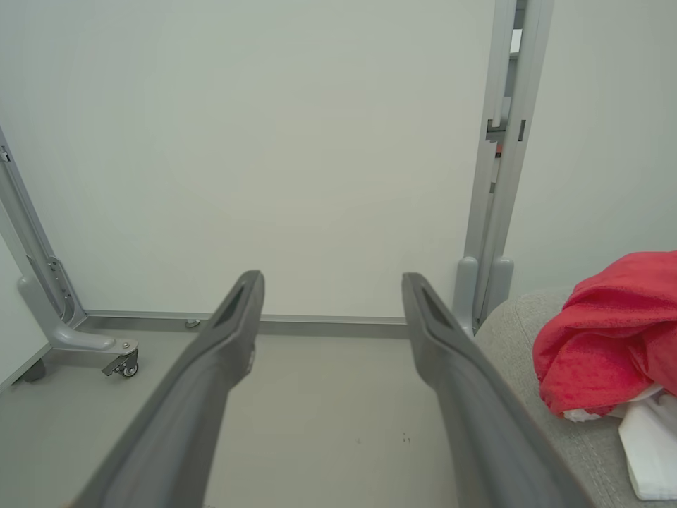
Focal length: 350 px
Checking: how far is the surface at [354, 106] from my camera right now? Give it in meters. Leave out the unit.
0.575

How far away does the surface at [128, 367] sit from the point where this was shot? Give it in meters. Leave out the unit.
0.718

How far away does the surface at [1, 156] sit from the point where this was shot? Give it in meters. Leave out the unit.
0.630

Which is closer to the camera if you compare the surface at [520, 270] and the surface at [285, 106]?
surface at [285, 106]

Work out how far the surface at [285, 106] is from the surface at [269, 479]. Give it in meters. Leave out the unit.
0.609

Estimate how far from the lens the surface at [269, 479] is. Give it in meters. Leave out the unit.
0.536

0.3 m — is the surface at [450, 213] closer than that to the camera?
no

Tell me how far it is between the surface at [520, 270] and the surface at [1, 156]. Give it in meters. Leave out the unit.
1.048

